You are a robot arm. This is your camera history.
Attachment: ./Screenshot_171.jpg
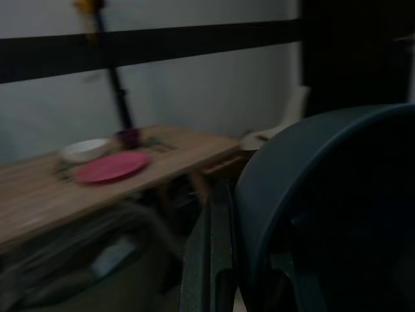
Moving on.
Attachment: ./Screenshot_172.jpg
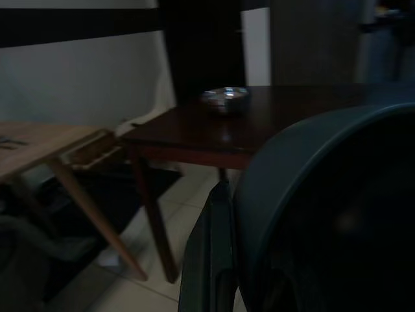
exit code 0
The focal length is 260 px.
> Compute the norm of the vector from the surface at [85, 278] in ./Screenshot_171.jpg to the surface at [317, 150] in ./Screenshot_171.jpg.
I'd say 0.936 m.
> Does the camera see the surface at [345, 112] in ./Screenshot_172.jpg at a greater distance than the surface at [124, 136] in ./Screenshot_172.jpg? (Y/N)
N.
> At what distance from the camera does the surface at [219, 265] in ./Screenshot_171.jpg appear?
About 0.063 m.
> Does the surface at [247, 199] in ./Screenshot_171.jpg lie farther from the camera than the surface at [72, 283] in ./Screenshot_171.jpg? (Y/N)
N.
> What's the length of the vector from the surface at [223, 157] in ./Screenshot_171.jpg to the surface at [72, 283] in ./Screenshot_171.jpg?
Approximately 0.603 m.
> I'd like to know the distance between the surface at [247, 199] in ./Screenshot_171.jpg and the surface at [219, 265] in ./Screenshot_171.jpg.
Roughly 0.024 m.
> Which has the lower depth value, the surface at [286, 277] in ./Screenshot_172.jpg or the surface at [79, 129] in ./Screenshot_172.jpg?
The closer one is the surface at [286, 277] in ./Screenshot_172.jpg.
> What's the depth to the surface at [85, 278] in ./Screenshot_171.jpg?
Close to 0.810 m.
